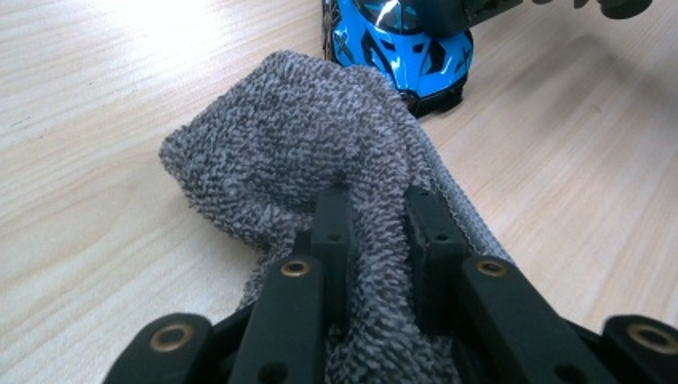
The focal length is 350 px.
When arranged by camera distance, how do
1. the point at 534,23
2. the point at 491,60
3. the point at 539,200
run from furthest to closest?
the point at 534,23 → the point at 491,60 → the point at 539,200

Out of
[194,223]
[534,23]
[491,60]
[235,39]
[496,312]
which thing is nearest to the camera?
[496,312]

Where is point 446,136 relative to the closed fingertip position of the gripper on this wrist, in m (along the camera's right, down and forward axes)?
(0.040, -0.033, 0.045)

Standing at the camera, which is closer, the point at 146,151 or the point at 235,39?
the point at 146,151

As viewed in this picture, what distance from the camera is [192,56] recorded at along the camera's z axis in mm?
159

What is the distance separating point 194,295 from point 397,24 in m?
0.14

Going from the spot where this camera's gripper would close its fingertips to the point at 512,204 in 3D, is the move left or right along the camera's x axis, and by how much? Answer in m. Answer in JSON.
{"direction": "right", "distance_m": 0.063}

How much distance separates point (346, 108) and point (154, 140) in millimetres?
85

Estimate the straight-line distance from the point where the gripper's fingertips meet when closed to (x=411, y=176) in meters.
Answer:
0.03

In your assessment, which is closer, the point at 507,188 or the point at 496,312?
the point at 496,312

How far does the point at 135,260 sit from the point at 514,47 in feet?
0.72

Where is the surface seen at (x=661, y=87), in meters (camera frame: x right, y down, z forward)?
(0.190, -0.062, 0.204)

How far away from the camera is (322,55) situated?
0.568 ft

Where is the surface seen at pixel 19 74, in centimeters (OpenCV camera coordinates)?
(-13.0, -4.8, 14.0)

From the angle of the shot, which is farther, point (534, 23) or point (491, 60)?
point (534, 23)

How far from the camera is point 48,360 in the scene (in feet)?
0.31

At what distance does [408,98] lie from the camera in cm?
14.5

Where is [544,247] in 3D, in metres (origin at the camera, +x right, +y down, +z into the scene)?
(0.082, 0.022, 0.138)

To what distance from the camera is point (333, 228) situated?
74 mm

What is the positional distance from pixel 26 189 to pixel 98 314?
53mm

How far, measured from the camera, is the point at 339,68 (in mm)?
100

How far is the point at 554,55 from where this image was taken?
0.20m

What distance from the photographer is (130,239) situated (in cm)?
11.5

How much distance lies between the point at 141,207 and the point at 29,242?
1.31 inches

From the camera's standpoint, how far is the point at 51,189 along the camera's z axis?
0.390 feet

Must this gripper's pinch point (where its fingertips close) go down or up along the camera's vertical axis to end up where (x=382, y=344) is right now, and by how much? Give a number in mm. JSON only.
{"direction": "down", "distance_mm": 22}

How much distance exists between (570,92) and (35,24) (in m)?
0.27
